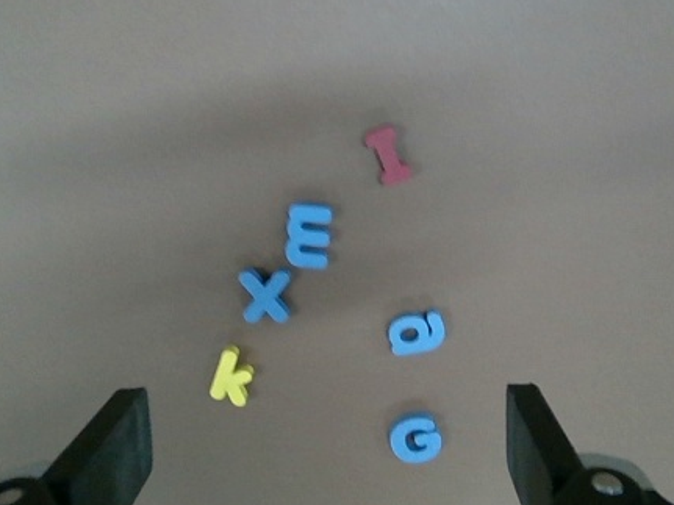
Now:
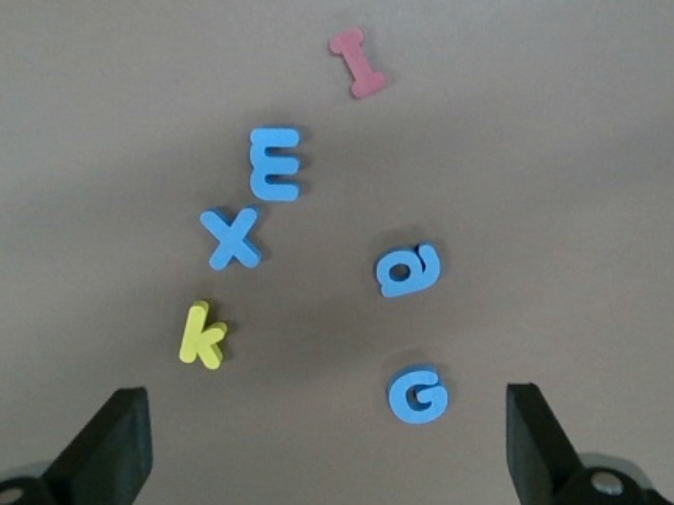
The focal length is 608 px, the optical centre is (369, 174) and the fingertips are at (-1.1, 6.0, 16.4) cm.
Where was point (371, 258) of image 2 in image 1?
[385, 322]
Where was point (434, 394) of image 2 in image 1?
[429, 439]
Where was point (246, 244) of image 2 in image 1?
[277, 302]
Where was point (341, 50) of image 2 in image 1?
[375, 145]
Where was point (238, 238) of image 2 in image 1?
[271, 296]
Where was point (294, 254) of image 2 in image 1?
[319, 314]
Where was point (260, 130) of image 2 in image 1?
[298, 206]
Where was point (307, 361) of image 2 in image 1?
[321, 405]
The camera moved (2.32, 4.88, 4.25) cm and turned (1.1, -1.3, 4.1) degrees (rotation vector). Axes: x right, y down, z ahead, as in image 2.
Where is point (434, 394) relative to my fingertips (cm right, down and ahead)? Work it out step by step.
Same point in image 1: (429, 439)
Lens distortion: small
Without the rotation = (429, 439) rotated by (-1.1, 1.3, -4.1) degrees = (463, 448)
Parallax in y = 448 - 394 = 54 px
Pixels from centre = 448 - 174 = 274 px
Depth = (focal length * move down - pixels from centre * move ahead) / parallax = (608 * 4.88 - 274 * 4.25) / 54 = (2967.04 - 1164.5) / 54 = 1802.54 / 54 = 33.4 cm
Right of the camera = (x - centre x) * depth / focal length = (434 - 369) * 33.4 / 608 = 3.6 cm
Down from the camera = (y - centre y) * depth / focal length = (394 - 174) * 33.4 / 608 = 12.1 cm
Offset = (right, down, depth) - fingertips = (3.6, 12.1, 33.4) - (-1.1, 6.0, 16.4) = (4.7, 6.1, 17.0) cm
Between the fingers? no
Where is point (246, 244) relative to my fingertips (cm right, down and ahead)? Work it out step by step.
Same point in image 1: (277, 302)
Lens distortion: small
Without the rotation = (277, 302) rotated by (-1.1, 1.3, -4.1) degrees = (300, 320)
Parallax in y = 320 - 244 = 76 px
Pixels from centre = 320 - 174 = 146 px
Depth = (focal length * move down - pixels from centre * move ahead) / parallax = (608 * 4.88 - 146 * 4.25) / 76 = (2967.04 - 620.5) / 76 = 2346.54 / 76 = 30.9 cm
Right of the camera = (x - centre x) * depth / focal length = (246 - 369) * 30.9 / 608 = -6.3 cm
Down from the camera = (y - centre y) * depth / focal length = (244 - 174) * 30.9 / 608 = 3.6 cm
Offset = (right, down, depth) - fingertips = (-6.3, 3.6, 30.9) - (-1.1, 6.0, 16.4) = (-5.2, -2.4, 14.5) cm
Between the fingers? no
